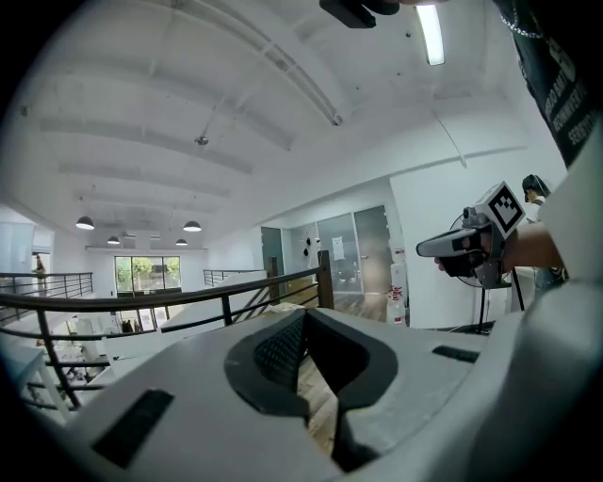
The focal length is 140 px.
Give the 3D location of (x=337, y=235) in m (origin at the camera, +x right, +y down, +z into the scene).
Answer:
(1.099, -0.125, 4.587)

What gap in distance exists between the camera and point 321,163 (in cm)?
248.3

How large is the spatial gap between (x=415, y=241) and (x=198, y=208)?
6991mm

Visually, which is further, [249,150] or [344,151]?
[249,150]

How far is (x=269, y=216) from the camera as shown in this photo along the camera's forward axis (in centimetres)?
331.8

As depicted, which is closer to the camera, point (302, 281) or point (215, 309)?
point (215, 309)

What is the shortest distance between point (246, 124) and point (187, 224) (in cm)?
319.0

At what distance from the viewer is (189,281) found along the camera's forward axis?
5707 millimetres

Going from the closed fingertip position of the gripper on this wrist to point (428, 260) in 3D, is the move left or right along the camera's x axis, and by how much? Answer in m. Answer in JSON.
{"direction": "right", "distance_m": 1.604}

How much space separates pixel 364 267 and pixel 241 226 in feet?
12.880

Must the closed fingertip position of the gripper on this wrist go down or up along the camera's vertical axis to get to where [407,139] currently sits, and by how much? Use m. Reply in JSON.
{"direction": "up", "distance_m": 1.523}

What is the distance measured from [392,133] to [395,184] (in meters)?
0.851

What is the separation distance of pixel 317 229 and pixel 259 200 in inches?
90.92

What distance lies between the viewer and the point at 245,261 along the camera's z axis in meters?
4.315

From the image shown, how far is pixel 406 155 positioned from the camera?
5.238 feet

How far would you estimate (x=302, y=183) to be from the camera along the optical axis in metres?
2.743

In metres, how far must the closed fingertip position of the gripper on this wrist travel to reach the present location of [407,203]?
2.189

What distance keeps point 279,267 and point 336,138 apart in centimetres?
431.4

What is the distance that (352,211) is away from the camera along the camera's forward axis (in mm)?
4274

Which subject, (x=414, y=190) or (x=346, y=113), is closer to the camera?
(x=414, y=190)

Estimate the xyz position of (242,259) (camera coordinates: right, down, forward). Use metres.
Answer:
(-2.012, 0.647, 4.421)

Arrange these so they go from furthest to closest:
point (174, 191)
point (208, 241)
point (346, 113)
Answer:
1. point (208, 241)
2. point (174, 191)
3. point (346, 113)

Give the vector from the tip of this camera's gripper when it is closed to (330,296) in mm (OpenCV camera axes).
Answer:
(454, 951, 2296)

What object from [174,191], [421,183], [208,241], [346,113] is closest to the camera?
[421,183]

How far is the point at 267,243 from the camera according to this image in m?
4.853

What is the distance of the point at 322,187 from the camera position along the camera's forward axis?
2.462 m

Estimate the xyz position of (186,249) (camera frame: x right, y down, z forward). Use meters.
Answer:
(-5.711, 0.455, 5.737)
